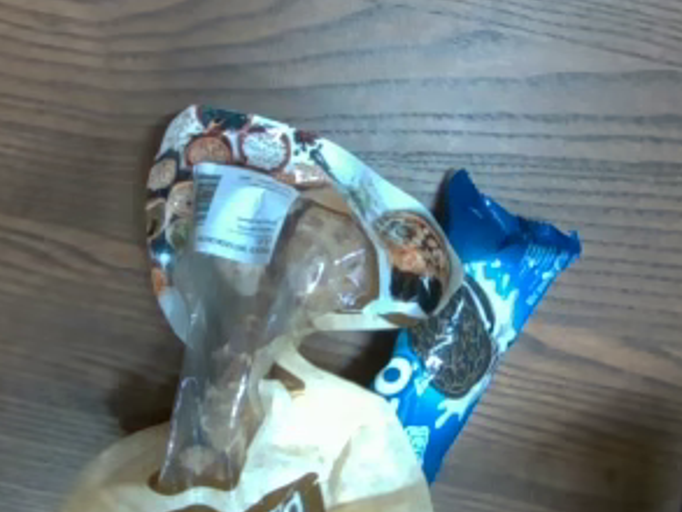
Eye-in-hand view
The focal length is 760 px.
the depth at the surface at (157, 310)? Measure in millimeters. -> 326 mm.
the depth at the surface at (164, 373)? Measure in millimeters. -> 330 mm.
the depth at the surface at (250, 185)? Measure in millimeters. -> 285 mm.
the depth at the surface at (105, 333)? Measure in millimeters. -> 325 mm.
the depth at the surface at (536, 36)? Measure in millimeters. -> 328 mm.
